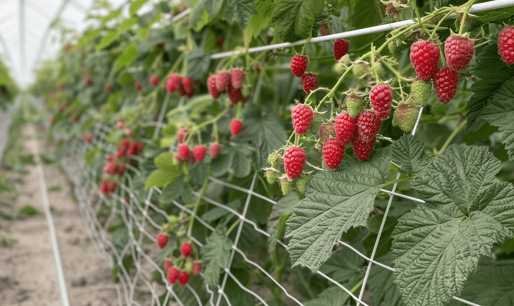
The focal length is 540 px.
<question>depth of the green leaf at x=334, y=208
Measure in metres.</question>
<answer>0.348 meters.</answer>
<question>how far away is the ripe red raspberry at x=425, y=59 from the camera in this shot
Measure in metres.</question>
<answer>0.307 meters.</answer>
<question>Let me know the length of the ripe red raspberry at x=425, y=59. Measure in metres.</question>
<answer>0.022 meters.</answer>
